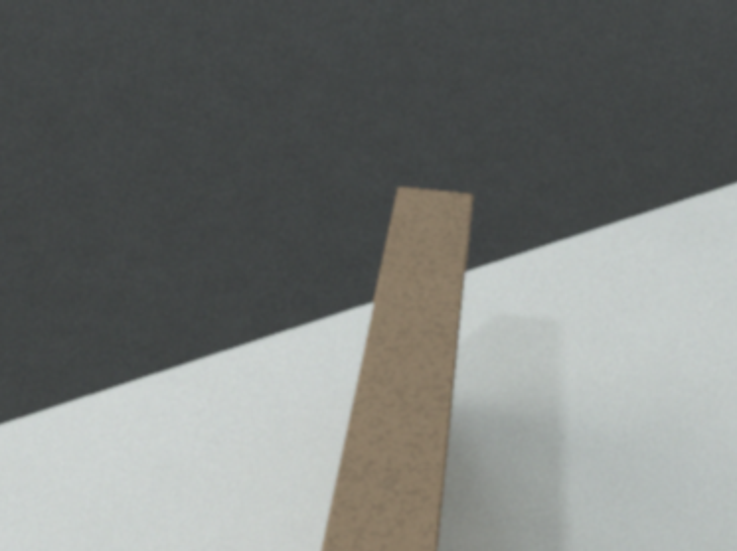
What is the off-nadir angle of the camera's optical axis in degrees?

About 55 deg

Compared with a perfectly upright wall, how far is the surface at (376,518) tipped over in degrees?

About 90 deg

